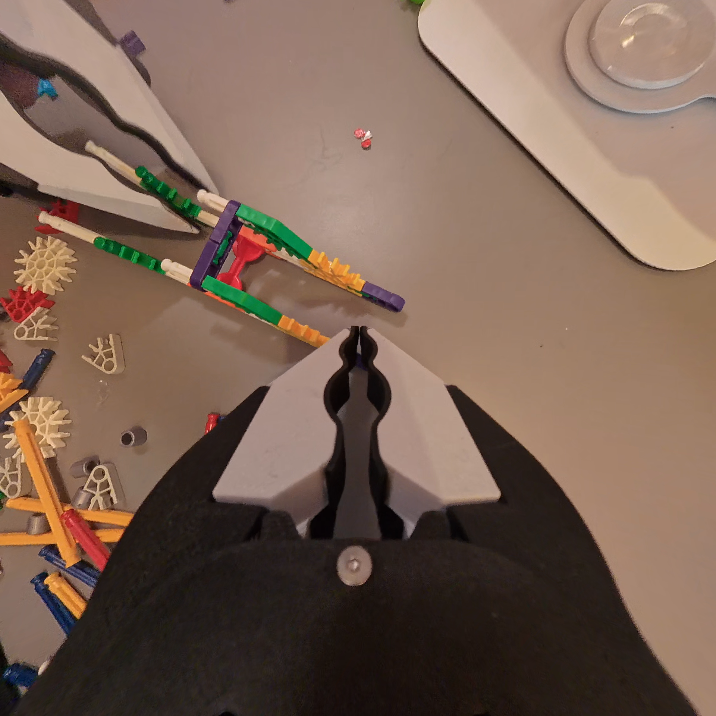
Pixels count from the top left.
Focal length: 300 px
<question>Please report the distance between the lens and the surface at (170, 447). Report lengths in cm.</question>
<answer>roughly 17.4 cm</answer>
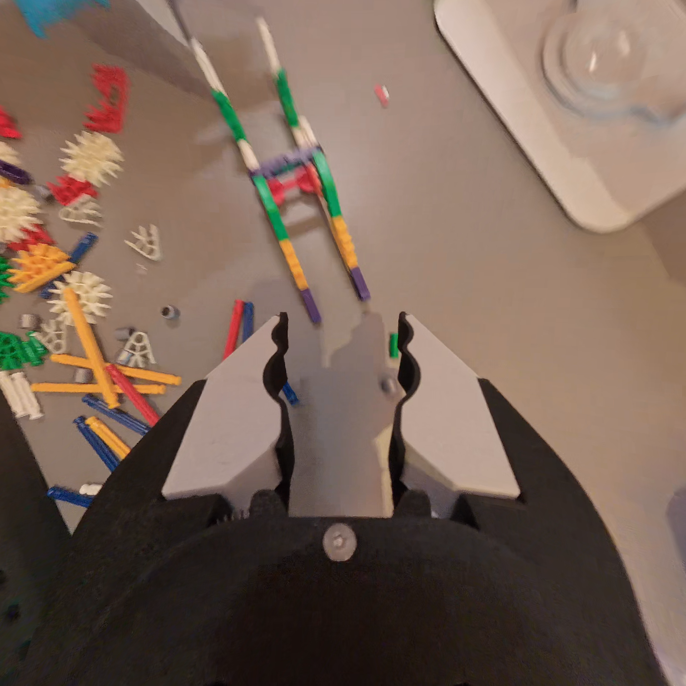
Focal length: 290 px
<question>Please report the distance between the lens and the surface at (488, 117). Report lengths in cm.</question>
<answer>roughly 21.6 cm</answer>
